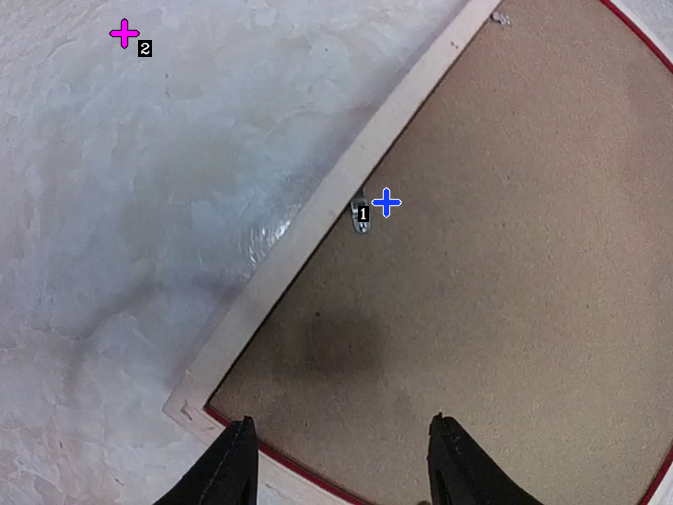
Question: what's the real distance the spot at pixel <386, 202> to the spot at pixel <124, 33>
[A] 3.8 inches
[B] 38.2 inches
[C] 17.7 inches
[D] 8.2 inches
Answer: [D]

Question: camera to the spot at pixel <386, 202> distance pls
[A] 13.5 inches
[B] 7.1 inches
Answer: [B]

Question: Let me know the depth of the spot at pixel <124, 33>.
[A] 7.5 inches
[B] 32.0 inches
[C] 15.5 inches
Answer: [A]

